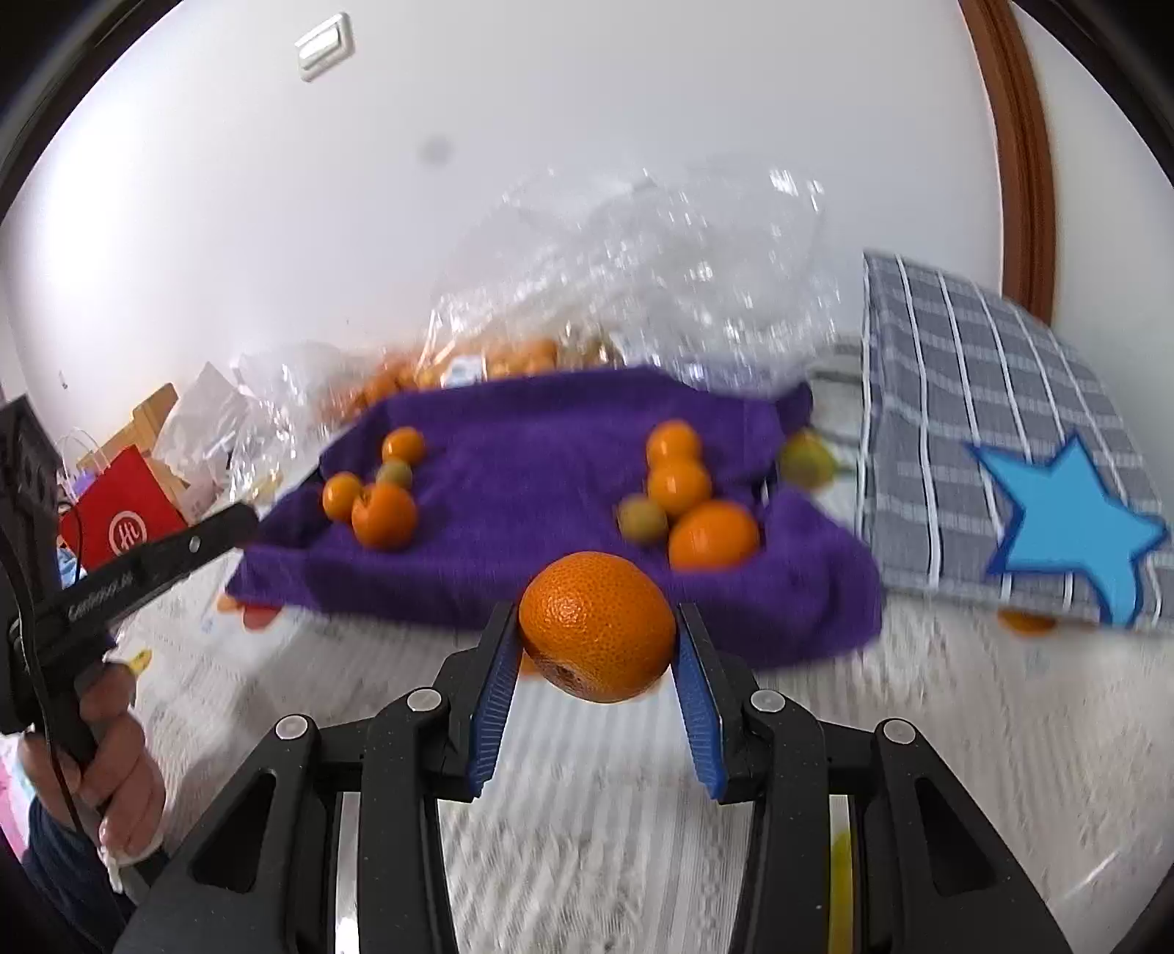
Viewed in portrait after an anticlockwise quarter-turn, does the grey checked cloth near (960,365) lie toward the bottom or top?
top
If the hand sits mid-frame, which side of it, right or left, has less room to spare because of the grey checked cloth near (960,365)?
right
